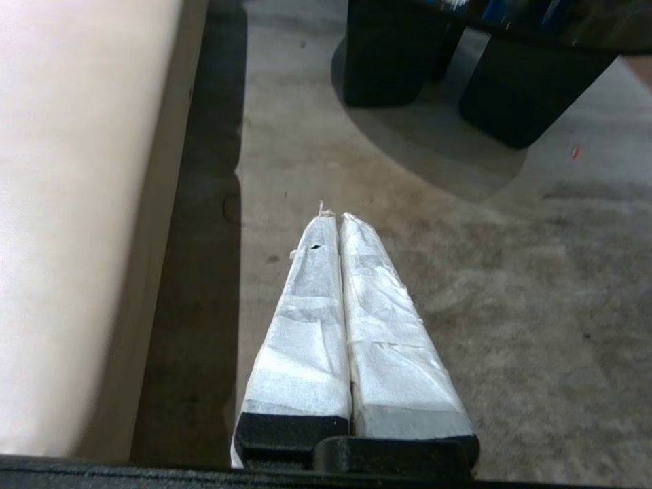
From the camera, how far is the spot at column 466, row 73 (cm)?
Its depth is about 154.2 cm.
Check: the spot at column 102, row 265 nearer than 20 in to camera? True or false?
true
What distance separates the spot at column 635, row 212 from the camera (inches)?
Somewhere near 49.8 in.
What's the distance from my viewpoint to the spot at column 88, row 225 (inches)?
Roughly 15.0 in.
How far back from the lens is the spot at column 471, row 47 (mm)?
Estimated at 1641 mm.
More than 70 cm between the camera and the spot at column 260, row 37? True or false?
true
